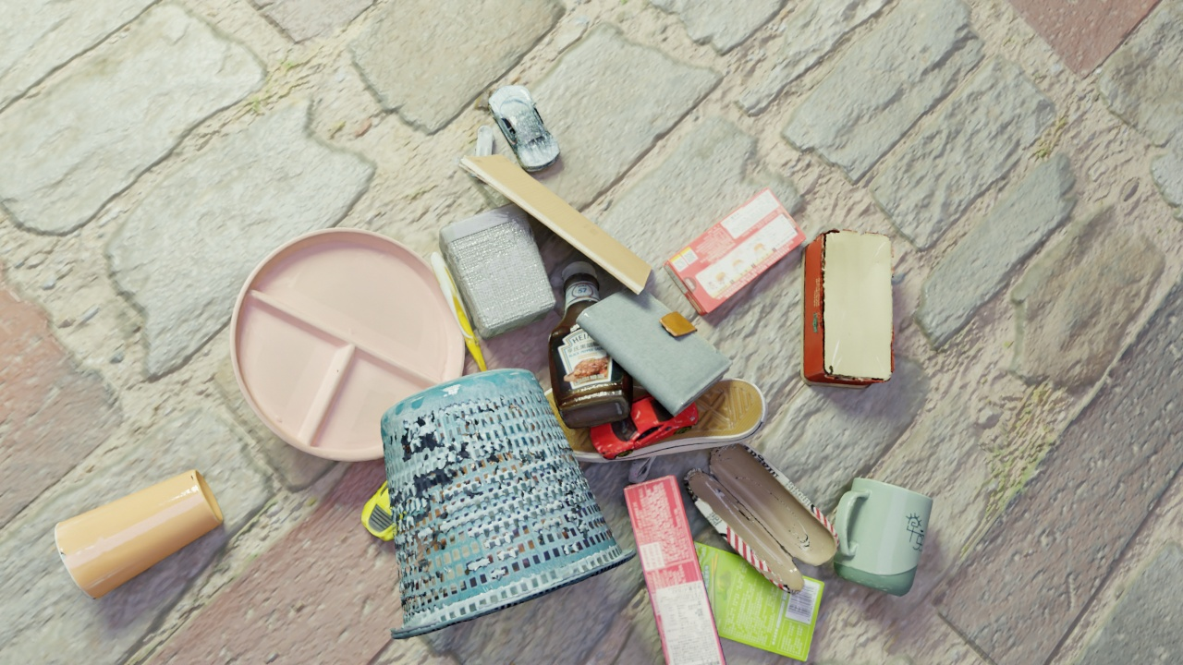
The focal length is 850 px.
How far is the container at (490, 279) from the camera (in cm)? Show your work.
Endpoints: (476, 214), (518, 328)
Actual span ≈ 12.5 cm
Span in pixels = √((518 - 476)² + (328 - 214)²) = 121 px
Distance from the camera = focal length × actual span / span in pixels = 850 × 12.5 / 121 = 87.8 cm
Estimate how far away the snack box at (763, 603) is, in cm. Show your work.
Endpoints: (696, 549), (824, 588)
Actual span ≈ 14.0 cm
Span in pixels = √((824 - 696)² + (588 - 549)²) = 134 px
Distance from the camera = focal length × actual span / span in pixels = 850 × 14.0 / 134 = 88.8 cm
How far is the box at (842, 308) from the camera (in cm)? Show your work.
Endpoints: (848, 231), (847, 386)
Actual span ≈ 17.2 cm
Span in pixels = √((848 - 847)² + (386 - 231)²) = 155 px
Distance from the camera = focal length × actual span / span in pixels = 850 × 17.2 / 155 = 94.3 cm
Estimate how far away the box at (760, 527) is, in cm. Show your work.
Endpoints: (712, 450), (825, 563)
Actual span ≈ 16.5 cm
Span in pixels = √((825 - 712)² + (563 - 450)²) = 160 px
Distance from the camera = focal length × actual span / span in pixels = 850 × 16.5 / 160 = 87.7 cm
